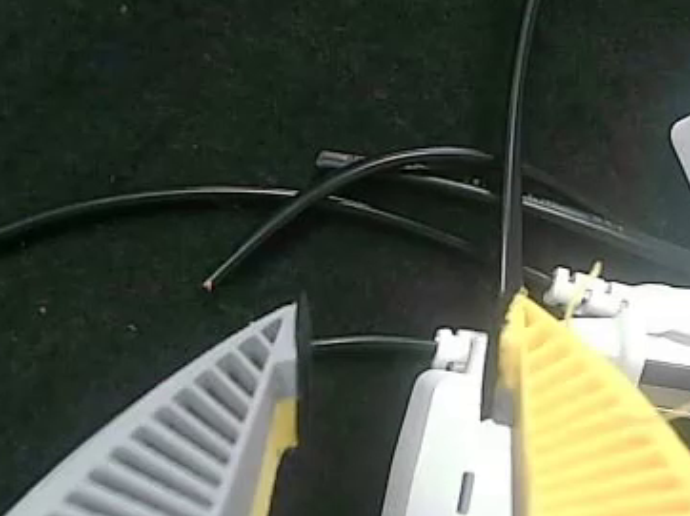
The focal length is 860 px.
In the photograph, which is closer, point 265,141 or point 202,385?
point 202,385

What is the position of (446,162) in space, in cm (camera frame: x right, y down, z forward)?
(2.0, -1.9, 17.1)

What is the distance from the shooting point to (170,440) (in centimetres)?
10.0

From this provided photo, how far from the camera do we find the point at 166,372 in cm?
15.6

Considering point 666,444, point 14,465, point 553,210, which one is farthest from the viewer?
point 553,210

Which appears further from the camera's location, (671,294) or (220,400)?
(671,294)

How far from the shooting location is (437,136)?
0.174 meters

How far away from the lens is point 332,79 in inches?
6.76

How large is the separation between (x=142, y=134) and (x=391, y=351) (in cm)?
6.2

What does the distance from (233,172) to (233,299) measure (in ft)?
0.079

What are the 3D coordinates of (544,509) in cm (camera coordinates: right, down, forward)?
(2.1, 2.7, 9.2)

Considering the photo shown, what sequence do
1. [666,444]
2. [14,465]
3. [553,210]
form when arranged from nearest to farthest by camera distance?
[666,444]
[14,465]
[553,210]

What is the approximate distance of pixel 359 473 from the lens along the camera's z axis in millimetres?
160

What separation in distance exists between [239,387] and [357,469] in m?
0.056

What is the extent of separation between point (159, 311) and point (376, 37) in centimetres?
7.0

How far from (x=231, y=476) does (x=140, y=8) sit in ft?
0.342

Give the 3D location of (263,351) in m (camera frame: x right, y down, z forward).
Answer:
(-0.011, 0.012, 0.117)

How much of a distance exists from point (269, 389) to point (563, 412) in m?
0.037

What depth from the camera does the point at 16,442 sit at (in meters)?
0.150

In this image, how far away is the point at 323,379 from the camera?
161 mm

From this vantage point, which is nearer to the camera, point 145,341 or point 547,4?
point 145,341

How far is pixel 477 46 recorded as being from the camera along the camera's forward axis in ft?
0.590

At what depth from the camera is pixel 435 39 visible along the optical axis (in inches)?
7.01
